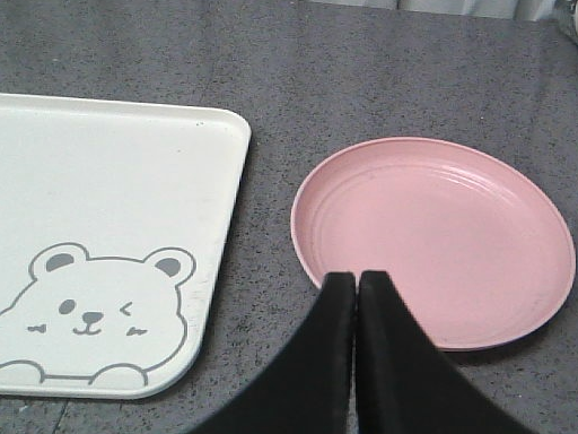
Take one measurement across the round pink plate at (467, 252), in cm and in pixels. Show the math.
True span ≈ 19.4 cm
Opposite edges: (311, 173), (562, 301)
Span in pixels = √((562 − 311)² + (301 − 173)²) = 282 px
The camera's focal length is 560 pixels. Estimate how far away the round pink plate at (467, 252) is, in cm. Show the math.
Distance = focal length × true span / span in pixels = 560 × 19.4 / 282 = 38.5 cm
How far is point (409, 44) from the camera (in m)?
0.655
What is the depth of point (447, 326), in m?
0.353
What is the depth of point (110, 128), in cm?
47.8
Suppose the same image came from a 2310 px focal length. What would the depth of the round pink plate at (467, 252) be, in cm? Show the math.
Distance = focal length × true span / span in pixels = 2310 × 19.4 / 282 = 158.9 cm
